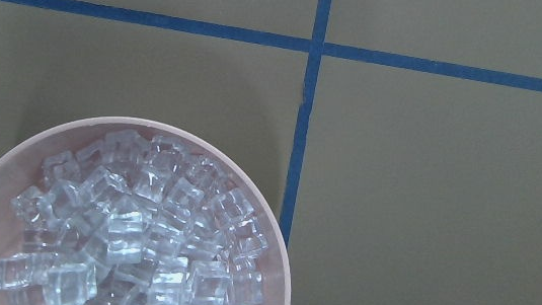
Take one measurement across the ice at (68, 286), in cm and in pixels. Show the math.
Actual size ≈ 3.0 cm
Edge pixels: (44, 289), (95, 283)
Apparent size = √((95 - 44)² + (289 - 283)²) = 51 px
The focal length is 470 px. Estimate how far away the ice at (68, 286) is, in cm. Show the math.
Depth = focal length · actual size / apparent size = 470 · 3.0 / 51 = 27.6 cm
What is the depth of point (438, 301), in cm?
37.1
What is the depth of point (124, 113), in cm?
36.2
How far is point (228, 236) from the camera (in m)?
0.31
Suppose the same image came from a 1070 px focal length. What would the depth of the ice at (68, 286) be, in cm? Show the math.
Depth = focal length · actual size / apparent size = 1070 · 3.0 / 51 = 62.9 cm
